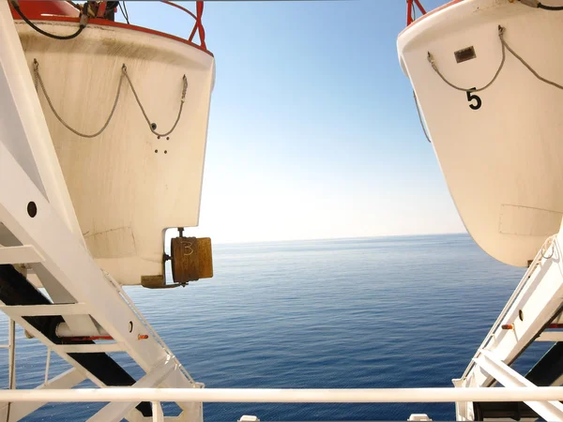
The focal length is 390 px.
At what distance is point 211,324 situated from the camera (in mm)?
19938

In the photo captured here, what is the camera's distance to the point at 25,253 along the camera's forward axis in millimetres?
2488

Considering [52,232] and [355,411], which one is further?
[355,411]

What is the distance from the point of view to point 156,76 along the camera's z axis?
174 inches

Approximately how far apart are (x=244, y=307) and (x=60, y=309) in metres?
22.2

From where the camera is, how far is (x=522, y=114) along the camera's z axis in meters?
4.02

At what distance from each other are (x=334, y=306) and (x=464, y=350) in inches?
392

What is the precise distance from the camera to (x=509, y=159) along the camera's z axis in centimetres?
424

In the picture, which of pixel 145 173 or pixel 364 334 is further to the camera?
pixel 364 334

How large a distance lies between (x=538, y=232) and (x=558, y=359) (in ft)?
4.77

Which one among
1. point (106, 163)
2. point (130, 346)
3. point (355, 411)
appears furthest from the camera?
point (355, 411)

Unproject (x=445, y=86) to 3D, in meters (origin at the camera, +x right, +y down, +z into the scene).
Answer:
(1.78, -1.35, 4.20)

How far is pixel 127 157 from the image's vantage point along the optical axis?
4590 mm

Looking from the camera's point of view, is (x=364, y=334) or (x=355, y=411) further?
(x=364, y=334)

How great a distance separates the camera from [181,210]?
16.6 feet

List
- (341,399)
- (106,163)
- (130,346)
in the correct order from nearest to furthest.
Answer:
1. (341,399)
2. (130,346)
3. (106,163)

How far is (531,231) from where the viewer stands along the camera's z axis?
449 cm

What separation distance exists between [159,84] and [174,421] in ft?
14.4

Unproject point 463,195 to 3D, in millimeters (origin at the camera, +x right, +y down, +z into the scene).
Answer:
(2175, -185, 4625)

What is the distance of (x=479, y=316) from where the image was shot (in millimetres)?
19312

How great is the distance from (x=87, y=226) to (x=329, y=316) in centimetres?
1780

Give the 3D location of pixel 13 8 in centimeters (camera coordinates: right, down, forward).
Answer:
(-261, -197, 377)

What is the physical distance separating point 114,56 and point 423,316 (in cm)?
1950
